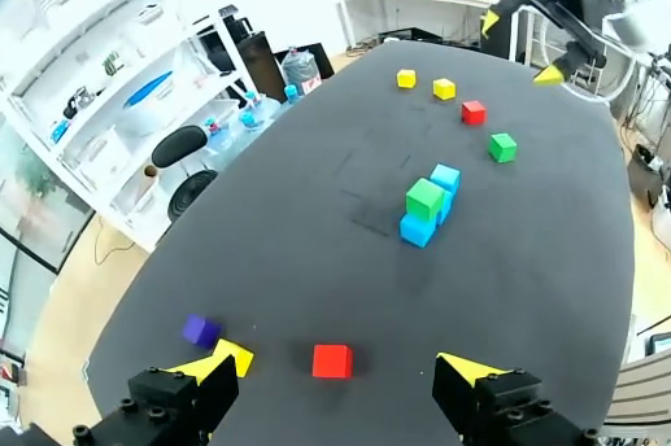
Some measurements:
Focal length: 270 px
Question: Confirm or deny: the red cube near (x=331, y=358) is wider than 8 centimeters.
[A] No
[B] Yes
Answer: [A]

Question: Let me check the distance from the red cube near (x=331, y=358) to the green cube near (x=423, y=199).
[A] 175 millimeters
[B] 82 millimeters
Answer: [A]

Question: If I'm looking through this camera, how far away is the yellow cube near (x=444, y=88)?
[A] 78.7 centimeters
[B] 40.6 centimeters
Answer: [B]

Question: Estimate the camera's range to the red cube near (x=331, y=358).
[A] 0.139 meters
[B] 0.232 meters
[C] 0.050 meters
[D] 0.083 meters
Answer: [B]

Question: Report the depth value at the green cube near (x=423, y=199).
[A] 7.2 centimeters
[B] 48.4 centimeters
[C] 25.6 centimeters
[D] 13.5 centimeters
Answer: [C]

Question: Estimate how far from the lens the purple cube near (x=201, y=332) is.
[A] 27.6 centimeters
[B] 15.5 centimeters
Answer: [A]

